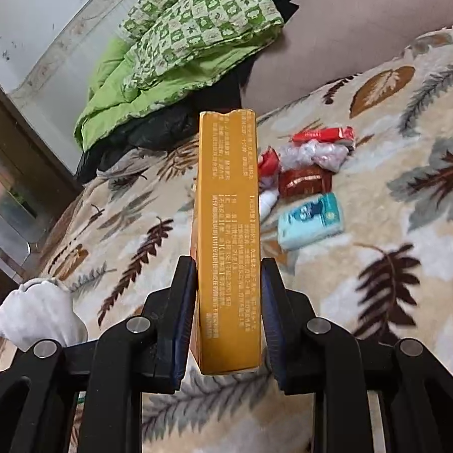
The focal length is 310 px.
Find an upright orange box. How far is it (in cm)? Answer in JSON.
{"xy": [227, 241], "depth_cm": 10.7}
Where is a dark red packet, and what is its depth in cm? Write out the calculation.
Position in the image: (305, 183)
Endpoints: (278, 188), (332, 176)
Apparent span = √((332 - 278)² + (188 - 176)²) = 55 px
True span ≈ 7.2 cm
Distance = focal length · true span / apparent span = 310 · 7.2 / 55 = 40.6 cm
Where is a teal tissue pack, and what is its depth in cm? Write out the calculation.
Position in the image: (310, 221)
Endpoints: (277, 234), (339, 210)
Apparent span = √((339 - 277)² + (234 - 210)²) = 66 px
True span ≈ 7.5 cm
Distance = focal length · true span / apparent span = 310 · 7.5 / 66 = 35.2 cm
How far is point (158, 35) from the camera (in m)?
0.753
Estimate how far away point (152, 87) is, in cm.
76.9
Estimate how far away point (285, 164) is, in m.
0.416
